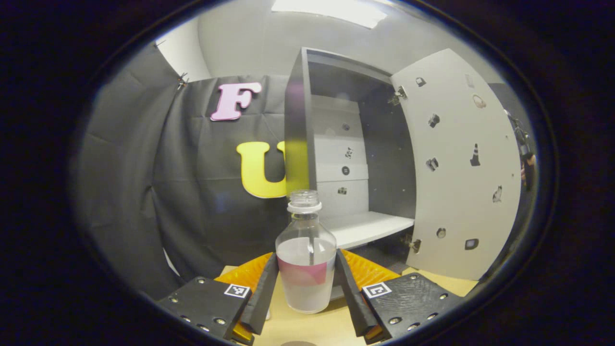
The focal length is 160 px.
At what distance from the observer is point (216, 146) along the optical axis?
27.64 inches

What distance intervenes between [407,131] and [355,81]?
1.009 ft

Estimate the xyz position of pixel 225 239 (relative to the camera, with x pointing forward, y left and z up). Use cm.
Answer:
(64.5, 41.4, -36.5)

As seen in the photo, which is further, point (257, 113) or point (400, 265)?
point (257, 113)

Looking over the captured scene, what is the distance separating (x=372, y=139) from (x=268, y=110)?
2.013 ft

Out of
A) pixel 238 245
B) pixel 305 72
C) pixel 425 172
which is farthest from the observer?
pixel 238 245

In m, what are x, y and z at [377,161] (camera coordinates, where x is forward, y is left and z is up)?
(0.624, -0.317, 0.075)

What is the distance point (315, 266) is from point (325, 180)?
0.519 meters

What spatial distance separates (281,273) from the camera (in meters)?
0.132

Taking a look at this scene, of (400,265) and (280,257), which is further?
(400,265)

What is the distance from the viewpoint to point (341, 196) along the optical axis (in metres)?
0.642

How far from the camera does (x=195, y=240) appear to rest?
23.40 inches

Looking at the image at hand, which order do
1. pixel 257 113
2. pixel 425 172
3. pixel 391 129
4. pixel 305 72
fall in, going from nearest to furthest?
pixel 305 72, pixel 425 172, pixel 391 129, pixel 257 113

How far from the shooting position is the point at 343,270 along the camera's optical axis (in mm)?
106

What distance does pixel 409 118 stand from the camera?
409mm

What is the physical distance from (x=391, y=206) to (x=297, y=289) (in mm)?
548

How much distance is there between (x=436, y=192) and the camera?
1.064 feet

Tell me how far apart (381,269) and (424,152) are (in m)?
0.447

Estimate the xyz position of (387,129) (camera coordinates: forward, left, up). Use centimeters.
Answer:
(54.9, -33.6, 21.7)

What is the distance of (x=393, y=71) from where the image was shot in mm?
410

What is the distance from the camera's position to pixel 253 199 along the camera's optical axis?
2.322ft

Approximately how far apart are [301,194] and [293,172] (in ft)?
0.985

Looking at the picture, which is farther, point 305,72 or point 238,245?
point 238,245
